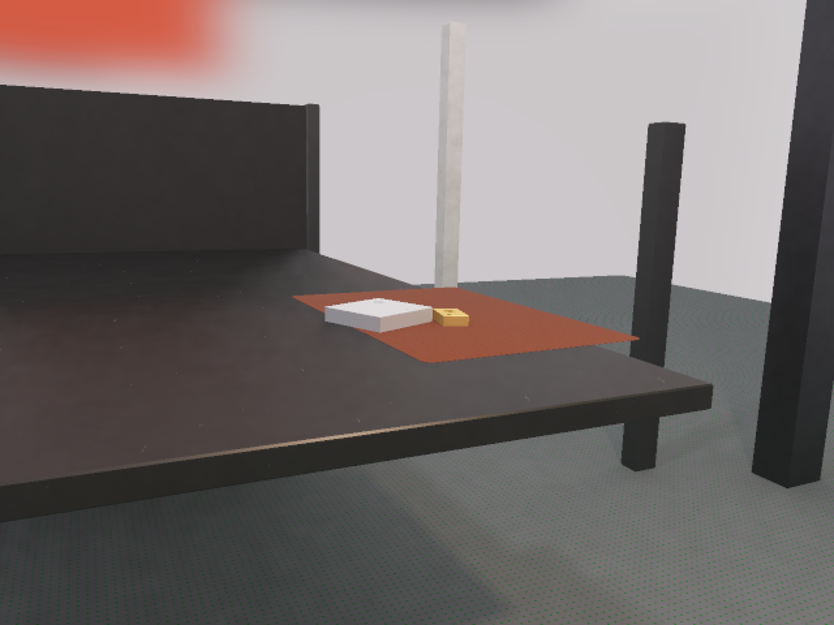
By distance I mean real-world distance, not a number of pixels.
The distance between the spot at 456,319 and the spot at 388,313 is 4.1 inches.
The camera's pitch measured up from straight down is 79°.
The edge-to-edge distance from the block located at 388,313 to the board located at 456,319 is 0.3 inches.
